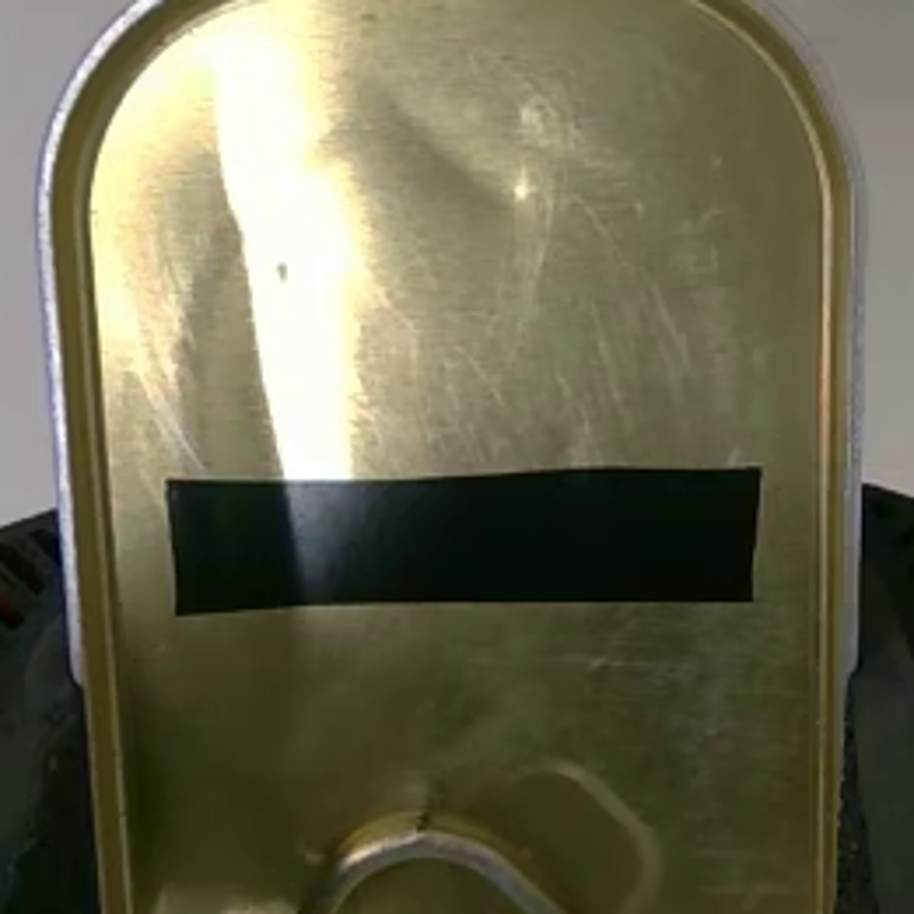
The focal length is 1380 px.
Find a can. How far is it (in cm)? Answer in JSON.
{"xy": [449, 257], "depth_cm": 9.0}
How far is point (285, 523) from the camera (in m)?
0.092
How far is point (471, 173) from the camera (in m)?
0.089
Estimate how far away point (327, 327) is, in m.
0.090
